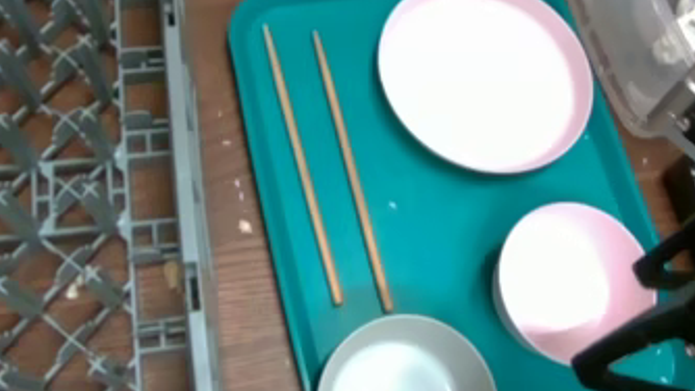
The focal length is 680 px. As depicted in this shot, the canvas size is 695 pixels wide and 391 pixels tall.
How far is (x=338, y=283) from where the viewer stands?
1.638 ft

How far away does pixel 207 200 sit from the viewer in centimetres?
51.2

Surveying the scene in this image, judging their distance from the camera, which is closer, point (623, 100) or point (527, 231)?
point (527, 231)

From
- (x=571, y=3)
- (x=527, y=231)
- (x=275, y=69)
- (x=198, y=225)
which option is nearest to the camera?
(x=198, y=225)

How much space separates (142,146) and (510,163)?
0.946ft

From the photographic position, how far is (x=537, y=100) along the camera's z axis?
1.883 feet

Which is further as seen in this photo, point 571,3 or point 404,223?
point 571,3

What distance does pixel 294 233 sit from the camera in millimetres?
510

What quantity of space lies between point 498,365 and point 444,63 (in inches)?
9.83

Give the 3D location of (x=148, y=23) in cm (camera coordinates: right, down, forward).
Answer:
(-15.9, -13.8, 54.2)

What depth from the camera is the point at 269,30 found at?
1.841 feet

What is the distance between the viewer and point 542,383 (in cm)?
50.0

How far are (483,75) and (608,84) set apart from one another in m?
0.116

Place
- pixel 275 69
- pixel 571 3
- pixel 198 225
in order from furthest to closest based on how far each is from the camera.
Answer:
pixel 571 3 → pixel 275 69 → pixel 198 225

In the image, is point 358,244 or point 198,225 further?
point 358,244

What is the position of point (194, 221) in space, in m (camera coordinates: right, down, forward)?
(-0.090, 0.015, 0.401)

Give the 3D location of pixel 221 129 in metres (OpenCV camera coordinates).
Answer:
(-0.099, -0.052, 0.533)

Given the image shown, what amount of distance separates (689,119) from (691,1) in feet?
1.388

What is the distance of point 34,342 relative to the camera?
0.454 m

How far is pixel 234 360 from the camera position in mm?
477

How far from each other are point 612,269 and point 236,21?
355mm

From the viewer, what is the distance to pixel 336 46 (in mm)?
567

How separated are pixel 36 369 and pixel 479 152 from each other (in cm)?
36.1
